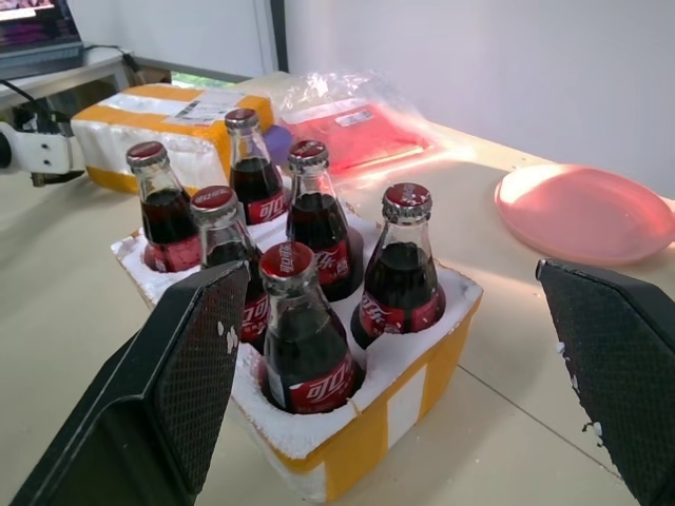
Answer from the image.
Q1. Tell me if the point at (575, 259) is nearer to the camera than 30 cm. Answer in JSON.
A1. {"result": false}

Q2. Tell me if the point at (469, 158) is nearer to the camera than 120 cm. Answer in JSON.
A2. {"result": true}

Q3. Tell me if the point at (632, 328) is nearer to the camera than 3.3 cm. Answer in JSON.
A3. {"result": false}

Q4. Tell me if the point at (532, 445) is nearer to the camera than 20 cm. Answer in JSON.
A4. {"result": false}

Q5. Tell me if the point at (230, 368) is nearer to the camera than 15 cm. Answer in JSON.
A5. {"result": true}

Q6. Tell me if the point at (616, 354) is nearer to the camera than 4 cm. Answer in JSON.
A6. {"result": false}

